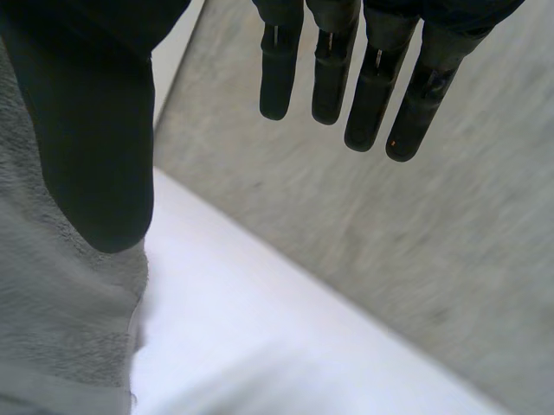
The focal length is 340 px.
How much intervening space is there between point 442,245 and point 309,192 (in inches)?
10.10

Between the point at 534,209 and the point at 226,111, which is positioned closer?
the point at 534,209

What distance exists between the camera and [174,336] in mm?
326

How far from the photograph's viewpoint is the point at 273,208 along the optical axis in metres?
0.719

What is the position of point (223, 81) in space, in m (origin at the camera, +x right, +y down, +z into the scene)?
(-0.119, -0.292, 0.807)

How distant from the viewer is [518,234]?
0.500 m

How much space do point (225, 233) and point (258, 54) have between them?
1.337ft

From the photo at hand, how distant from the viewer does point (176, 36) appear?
32.64 inches

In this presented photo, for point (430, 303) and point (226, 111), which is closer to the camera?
point (430, 303)

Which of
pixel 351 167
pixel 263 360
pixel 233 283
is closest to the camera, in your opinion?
pixel 263 360

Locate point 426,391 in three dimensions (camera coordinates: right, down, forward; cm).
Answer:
(20.4, 25.1, 45.3)

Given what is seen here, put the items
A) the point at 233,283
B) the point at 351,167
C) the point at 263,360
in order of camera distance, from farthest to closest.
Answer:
the point at 351,167, the point at 233,283, the point at 263,360

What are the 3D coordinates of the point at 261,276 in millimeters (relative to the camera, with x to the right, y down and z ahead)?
(-20, 117, 560)

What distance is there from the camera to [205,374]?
30.0 cm

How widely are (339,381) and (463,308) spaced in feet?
0.890

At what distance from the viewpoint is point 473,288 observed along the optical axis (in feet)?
1.727

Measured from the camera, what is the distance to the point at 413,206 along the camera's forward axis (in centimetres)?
57.8

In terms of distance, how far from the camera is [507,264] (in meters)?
0.506

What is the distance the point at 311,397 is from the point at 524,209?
1.357ft

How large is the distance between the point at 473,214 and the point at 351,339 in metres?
0.273

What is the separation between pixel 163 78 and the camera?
0.850 m

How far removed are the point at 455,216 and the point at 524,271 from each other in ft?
0.391

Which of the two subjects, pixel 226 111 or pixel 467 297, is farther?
pixel 226 111
